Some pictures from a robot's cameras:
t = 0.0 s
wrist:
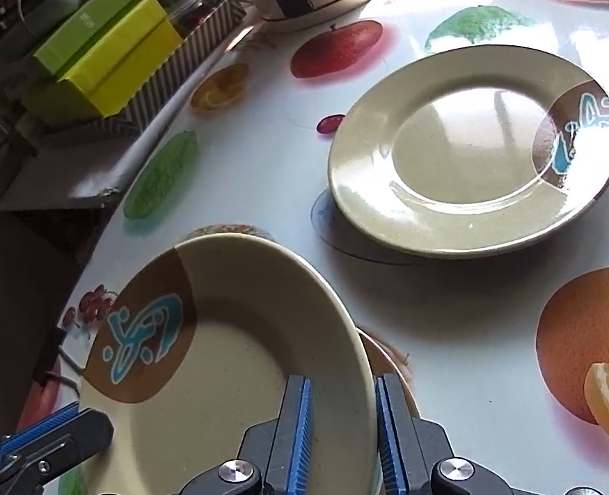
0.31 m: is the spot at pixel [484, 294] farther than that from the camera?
No
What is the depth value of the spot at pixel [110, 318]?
Around 0.181 m
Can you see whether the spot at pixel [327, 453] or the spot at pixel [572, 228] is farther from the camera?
The spot at pixel [572, 228]
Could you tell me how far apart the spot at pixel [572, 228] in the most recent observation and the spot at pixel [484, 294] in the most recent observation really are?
Around 0.050 m
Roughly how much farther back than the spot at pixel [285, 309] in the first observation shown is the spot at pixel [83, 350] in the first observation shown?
Around 0.136 m
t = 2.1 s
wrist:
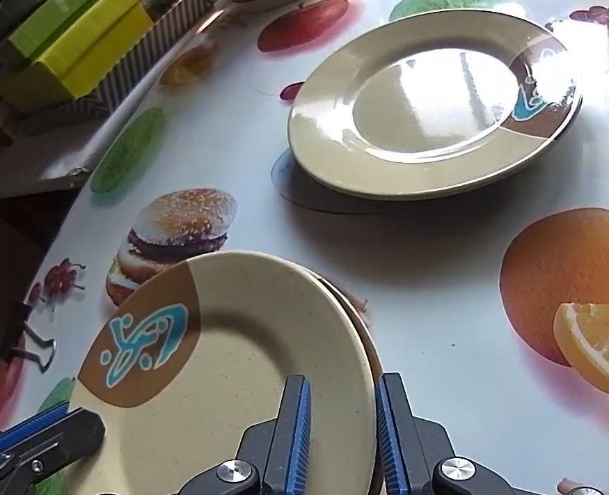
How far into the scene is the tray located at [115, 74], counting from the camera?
Around 0.407 m
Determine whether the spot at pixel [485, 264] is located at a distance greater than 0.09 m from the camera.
Yes
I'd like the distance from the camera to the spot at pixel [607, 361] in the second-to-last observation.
Around 0.123 m
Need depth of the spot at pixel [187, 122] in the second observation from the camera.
Around 0.310 m
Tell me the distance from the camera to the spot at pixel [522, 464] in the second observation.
Around 0.108 m
